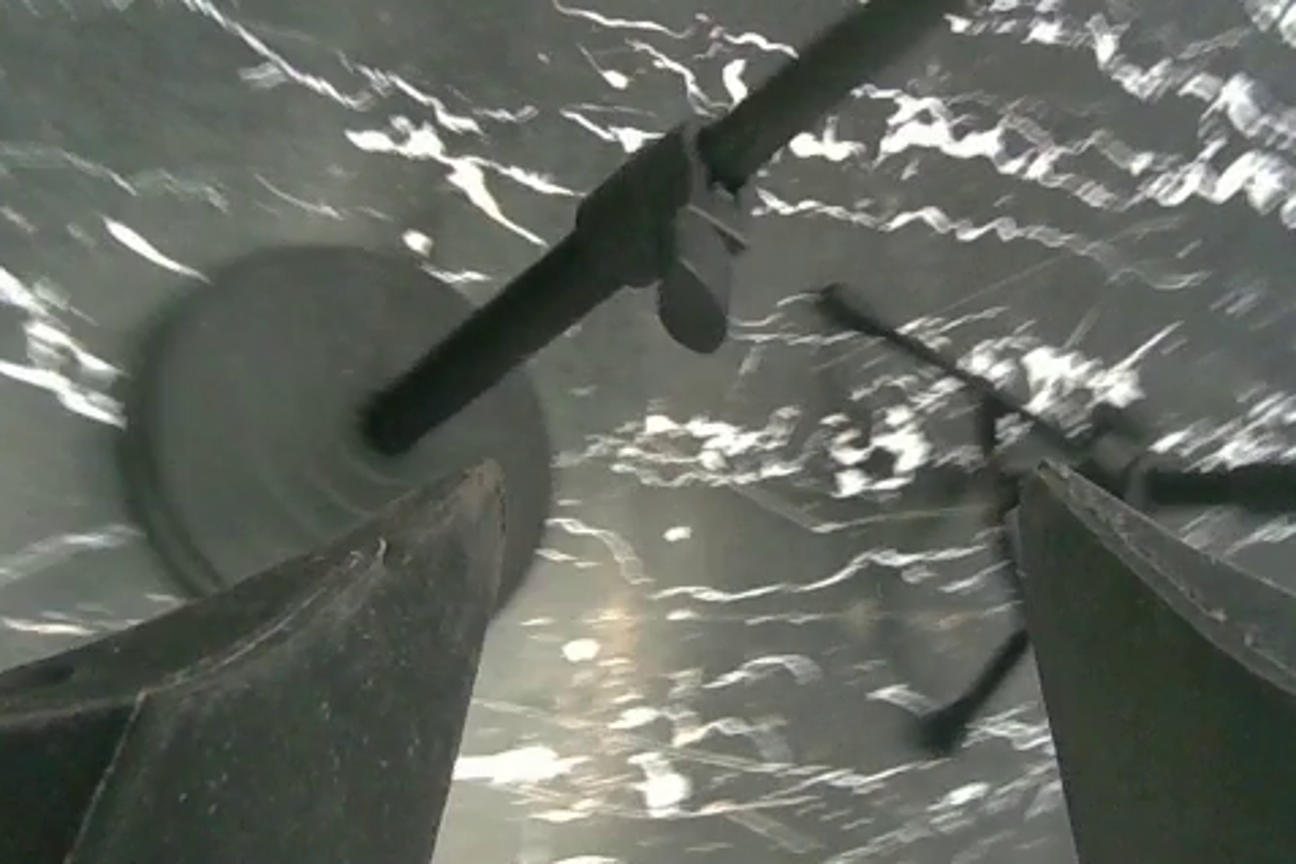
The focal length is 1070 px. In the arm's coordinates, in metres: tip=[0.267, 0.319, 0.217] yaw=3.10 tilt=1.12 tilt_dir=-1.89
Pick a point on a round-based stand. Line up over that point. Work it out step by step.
Round-based stand: at (251, 465)
Spot straight below the gripper: (435, 519)
Offset right in the image ≈ -0.053 m
Offset up in the image ≈ 0.012 m
Image right, in the arm's axes = (cos(yaw), sin(yaw)) = (cos(3.10), sin(3.10)) = (-0.999, 0.042)
Image up, in the arm's axes = (-sin(yaw), cos(yaw)) = (-0.042, -0.999)
Move = offset right × image right + offset up × image up = -0.053 × (-0.999, 0.042) + 0.012 × (-0.042, -0.999) = (0.052, -0.014) m
Goal = tip + move = (0.267, 0.319) + (0.052, -0.014) = (0.319, 0.305) m
Length of the move = √(0.052² + (-0.014)²) = 0.054 m
Lined up before moving (within 0.02 m)? 0.054 ≥ 0.02, so no
